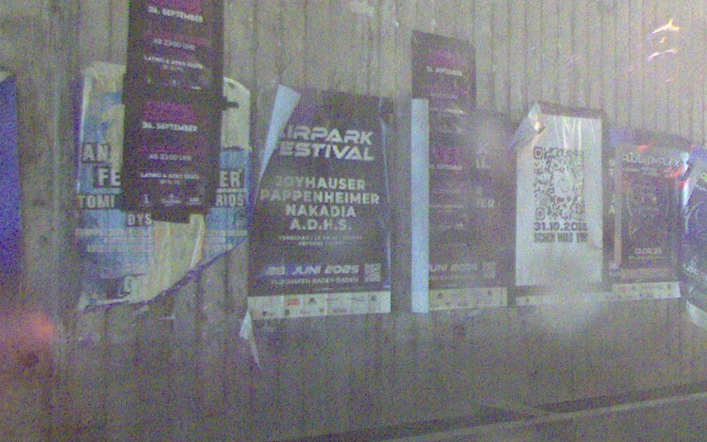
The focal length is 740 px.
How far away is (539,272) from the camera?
338cm

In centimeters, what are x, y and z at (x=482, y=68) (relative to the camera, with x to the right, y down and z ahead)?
(57, -65, 324)

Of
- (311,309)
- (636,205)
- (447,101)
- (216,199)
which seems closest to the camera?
(216,199)

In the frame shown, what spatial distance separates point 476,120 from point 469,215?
402 millimetres

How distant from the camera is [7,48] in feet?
7.91

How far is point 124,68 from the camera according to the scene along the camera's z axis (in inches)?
99.8

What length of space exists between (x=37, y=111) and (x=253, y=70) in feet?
2.39

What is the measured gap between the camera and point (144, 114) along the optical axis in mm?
2569

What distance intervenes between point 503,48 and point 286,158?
116 cm

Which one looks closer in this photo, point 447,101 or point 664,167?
point 447,101

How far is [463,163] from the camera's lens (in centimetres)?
314

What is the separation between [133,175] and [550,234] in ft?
6.17

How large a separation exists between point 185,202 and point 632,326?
2337 mm

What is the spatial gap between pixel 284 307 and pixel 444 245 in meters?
0.73

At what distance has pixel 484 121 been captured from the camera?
3.25 metres

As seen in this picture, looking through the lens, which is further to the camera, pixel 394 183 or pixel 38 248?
pixel 394 183

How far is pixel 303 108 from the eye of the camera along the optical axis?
2.82 meters

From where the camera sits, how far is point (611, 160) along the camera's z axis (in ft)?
11.9

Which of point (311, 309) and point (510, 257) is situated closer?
point (311, 309)

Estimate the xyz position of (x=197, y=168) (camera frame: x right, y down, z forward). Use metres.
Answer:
(-0.53, -0.17, 2.59)

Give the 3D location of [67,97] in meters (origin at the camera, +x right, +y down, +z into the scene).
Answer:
(-0.91, -0.38, 2.47)

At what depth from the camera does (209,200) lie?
266 cm

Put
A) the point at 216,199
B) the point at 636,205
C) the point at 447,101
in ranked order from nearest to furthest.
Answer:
1. the point at 216,199
2. the point at 447,101
3. the point at 636,205
